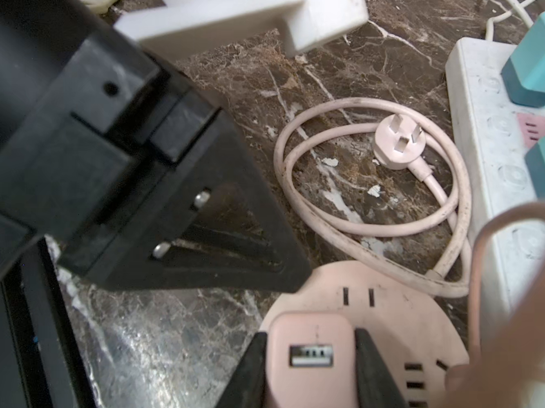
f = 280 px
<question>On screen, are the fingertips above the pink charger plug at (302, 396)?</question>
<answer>yes</answer>
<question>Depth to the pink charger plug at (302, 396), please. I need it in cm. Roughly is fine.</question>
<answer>~7 cm</answer>
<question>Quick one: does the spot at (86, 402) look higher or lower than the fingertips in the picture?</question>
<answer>lower</answer>
